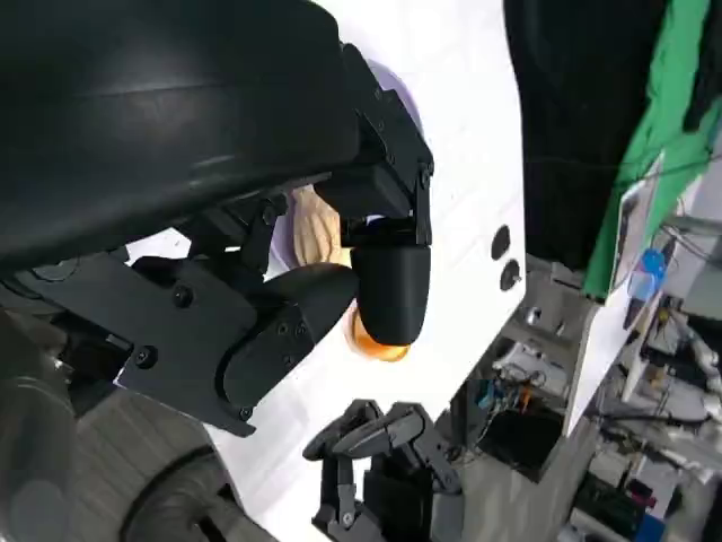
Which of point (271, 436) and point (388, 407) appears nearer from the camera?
point (271, 436)

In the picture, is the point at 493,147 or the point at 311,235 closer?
the point at 311,235

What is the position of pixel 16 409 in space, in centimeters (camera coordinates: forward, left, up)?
(39.6, 31.6, -12.4)

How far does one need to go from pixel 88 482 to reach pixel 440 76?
3.929ft

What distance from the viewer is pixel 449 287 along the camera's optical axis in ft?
2.081

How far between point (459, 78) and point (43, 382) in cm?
55.4

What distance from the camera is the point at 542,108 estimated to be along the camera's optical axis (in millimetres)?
906

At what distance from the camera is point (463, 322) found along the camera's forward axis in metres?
0.699

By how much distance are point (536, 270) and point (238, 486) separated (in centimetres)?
91.6

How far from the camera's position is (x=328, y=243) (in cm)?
35.0

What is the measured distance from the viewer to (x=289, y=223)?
0.370m

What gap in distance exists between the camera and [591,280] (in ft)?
3.286

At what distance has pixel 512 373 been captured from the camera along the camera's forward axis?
96.40 inches

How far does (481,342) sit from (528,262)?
442 millimetres

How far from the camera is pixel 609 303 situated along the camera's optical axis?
1197 mm

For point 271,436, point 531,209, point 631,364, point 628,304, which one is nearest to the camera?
point 271,436

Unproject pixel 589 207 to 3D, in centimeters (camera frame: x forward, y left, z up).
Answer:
(94.6, -47.6, 14.1)

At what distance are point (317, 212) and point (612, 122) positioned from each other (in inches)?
28.97

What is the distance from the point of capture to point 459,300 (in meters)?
0.668

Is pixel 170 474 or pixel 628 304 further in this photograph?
pixel 628 304

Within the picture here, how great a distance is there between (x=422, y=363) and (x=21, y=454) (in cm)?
45.7

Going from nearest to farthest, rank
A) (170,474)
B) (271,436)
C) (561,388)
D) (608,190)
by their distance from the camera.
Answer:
(271,436) < (608,190) < (170,474) < (561,388)

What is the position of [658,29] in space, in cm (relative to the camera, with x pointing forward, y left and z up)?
(71.4, -47.4, 39.7)
